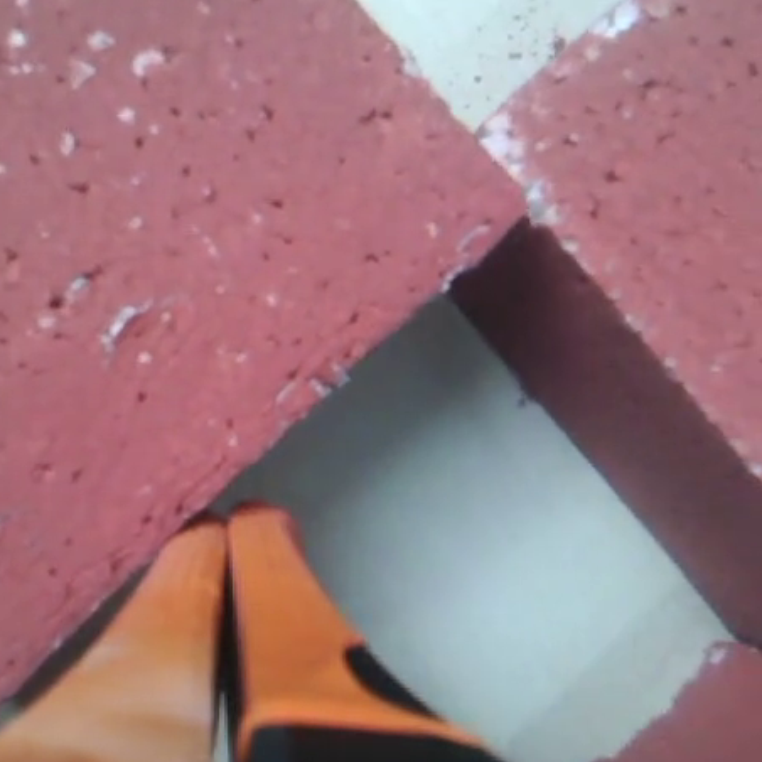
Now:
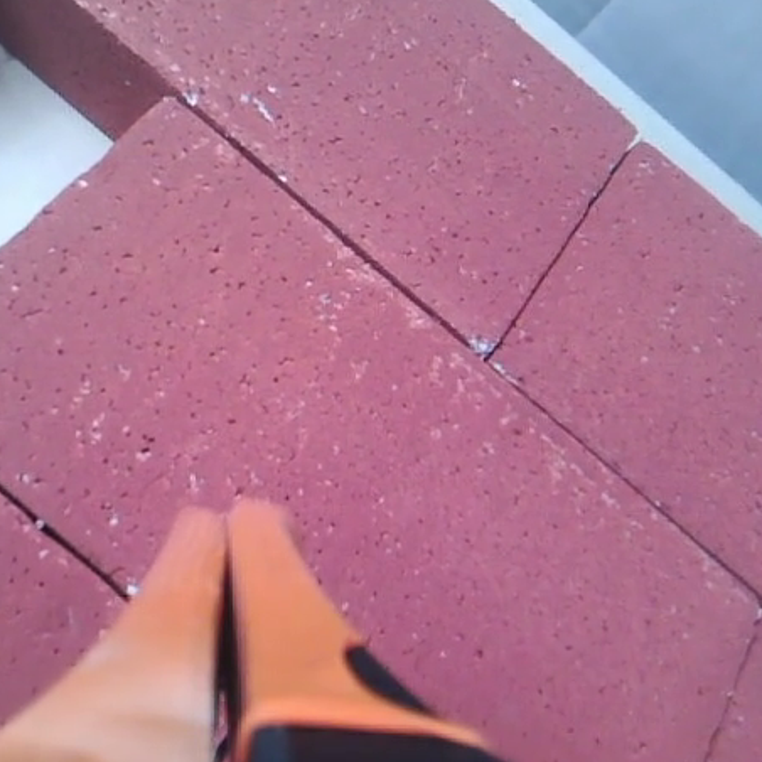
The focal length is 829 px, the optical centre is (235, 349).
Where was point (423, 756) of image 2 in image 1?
on the gripper
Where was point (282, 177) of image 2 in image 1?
out of view
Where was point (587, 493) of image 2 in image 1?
out of view
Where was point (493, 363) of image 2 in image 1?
out of view
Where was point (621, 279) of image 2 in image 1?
out of view
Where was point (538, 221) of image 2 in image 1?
out of view
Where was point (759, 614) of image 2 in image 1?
out of view
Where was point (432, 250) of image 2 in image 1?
out of view
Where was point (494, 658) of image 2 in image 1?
out of view
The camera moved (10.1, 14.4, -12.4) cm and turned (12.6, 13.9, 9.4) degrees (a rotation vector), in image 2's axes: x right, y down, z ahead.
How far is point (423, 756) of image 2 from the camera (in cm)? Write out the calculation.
Match in image 1: it moves with the camera, so can't triangulate
Depth: about 6.3 cm
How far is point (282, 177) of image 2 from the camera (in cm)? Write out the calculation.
Match in image 1: out of view, so can't triangulate
Depth: about 25.1 cm
